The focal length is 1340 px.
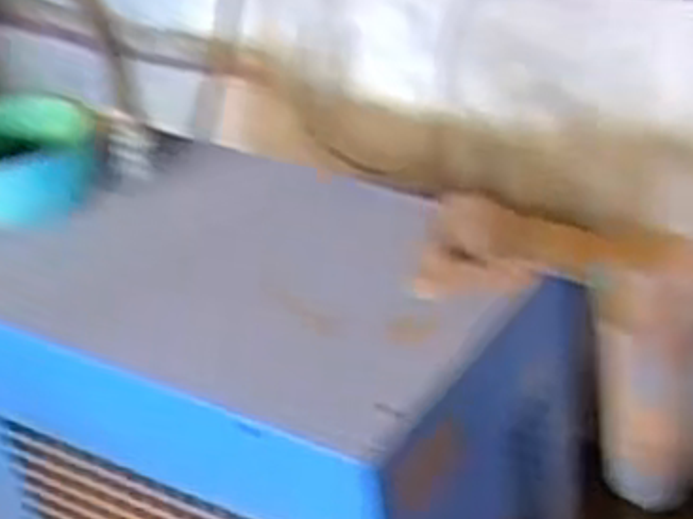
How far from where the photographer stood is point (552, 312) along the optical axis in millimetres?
1284

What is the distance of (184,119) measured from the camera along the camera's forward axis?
2.18 m

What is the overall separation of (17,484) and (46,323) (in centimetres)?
18.2

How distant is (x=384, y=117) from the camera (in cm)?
191.1

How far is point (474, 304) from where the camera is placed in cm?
128.6

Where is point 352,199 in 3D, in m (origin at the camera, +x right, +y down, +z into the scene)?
(0.007, -0.064, 1.448)

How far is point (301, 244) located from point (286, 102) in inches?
18.05

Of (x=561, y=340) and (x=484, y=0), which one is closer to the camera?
(x=561, y=340)

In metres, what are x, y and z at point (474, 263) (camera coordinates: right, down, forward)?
(0.124, 0.004, 1.293)

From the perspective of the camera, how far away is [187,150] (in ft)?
5.06

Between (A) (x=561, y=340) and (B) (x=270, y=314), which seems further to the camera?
(B) (x=270, y=314)

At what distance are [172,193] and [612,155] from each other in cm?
58.2

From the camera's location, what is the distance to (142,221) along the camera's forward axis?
1.51 meters

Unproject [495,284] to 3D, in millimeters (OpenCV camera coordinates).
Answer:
(144, 24, 1283)

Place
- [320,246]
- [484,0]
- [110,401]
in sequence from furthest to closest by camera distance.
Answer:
[484,0] > [320,246] > [110,401]

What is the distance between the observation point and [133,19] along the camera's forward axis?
2094 mm

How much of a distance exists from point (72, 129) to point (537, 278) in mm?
612

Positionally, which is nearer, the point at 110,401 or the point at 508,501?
the point at 110,401

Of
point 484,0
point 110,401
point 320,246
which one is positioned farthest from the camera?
point 484,0

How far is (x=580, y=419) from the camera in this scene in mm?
1421

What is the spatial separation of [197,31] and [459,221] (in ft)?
2.90

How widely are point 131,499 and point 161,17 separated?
0.92m

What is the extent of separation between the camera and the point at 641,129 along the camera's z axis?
1687mm
